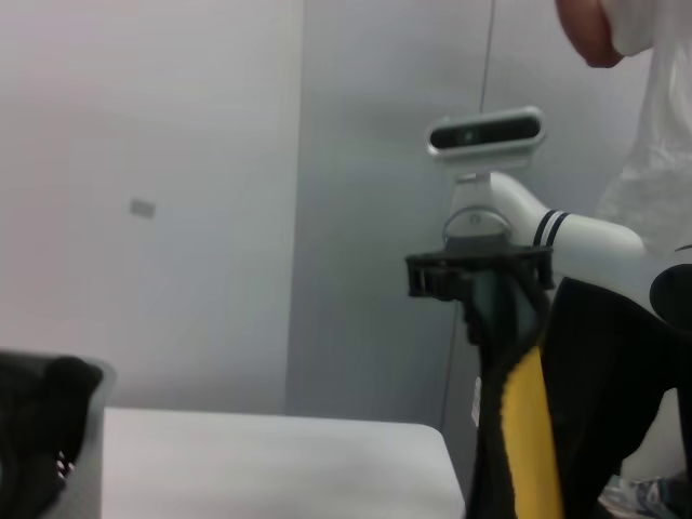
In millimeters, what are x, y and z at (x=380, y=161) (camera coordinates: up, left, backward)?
(208, -84, -1342)

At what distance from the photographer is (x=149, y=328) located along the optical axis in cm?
86.1

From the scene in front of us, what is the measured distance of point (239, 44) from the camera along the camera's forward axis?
80.5cm

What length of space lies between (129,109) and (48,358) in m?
0.390

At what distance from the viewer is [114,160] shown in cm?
80.2

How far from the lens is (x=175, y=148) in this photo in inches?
32.13

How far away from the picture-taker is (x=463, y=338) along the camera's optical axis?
1.439 meters

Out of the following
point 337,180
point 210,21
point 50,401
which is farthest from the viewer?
point 337,180

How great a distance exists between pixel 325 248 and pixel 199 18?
0.630 meters

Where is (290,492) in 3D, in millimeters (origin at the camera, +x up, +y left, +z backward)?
(-237, 50, -684)

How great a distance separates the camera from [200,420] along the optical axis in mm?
824

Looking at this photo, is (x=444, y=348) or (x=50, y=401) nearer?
(x=50, y=401)

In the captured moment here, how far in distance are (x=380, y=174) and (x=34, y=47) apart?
2.412ft

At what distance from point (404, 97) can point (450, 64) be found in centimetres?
11.2

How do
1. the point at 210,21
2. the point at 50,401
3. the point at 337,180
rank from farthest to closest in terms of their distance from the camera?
1. the point at 337,180
2. the point at 210,21
3. the point at 50,401

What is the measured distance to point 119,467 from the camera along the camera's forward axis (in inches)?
27.88

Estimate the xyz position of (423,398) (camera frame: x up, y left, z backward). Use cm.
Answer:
(-29.5, -18.5, -144.0)

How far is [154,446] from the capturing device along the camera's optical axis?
0.757 meters

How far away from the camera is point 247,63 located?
31.97 inches

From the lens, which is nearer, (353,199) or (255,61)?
(255,61)

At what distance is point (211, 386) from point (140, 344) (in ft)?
0.367

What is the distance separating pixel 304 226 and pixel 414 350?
1.190 ft

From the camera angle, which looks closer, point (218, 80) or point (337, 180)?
point (218, 80)
